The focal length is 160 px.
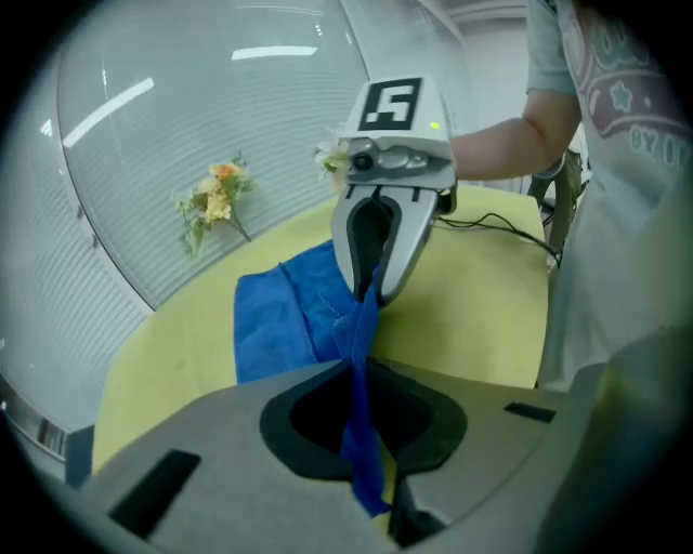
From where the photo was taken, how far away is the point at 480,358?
3.78 inches

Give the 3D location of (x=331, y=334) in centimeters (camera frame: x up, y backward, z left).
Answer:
(-5.3, -14.1, 1.7)

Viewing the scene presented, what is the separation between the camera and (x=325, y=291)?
0.179 metres

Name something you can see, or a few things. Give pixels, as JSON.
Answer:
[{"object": "cloth", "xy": [356, 356]}]

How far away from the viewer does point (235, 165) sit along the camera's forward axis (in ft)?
0.954

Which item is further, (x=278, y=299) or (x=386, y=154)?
(x=278, y=299)

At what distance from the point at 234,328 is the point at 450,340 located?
8.73 inches

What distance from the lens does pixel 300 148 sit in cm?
42.5

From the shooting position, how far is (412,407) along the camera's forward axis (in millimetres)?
56

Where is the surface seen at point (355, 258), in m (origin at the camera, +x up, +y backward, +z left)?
(0.016, -0.142, -0.005)

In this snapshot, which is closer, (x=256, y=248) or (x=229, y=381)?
(x=229, y=381)

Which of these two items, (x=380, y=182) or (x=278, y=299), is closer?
(x=380, y=182)

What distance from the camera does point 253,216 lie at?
42.1 centimetres

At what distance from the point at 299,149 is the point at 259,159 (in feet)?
0.428

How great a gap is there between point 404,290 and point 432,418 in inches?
5.15

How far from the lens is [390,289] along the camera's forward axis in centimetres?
12.6

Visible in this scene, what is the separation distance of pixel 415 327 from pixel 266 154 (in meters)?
0.552

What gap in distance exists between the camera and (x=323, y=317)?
154 millimetres
